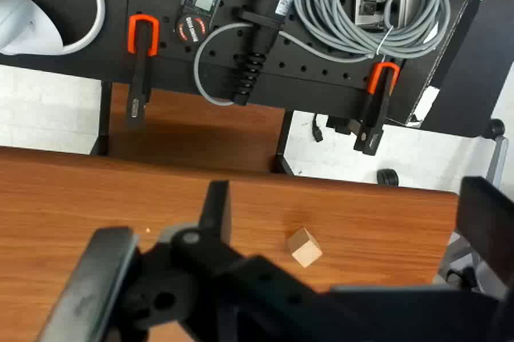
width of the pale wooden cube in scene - 36 millimeters
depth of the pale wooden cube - 512 millimeters
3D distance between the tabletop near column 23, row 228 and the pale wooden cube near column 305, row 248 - 320 millimeters
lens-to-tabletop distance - 465 millimeters
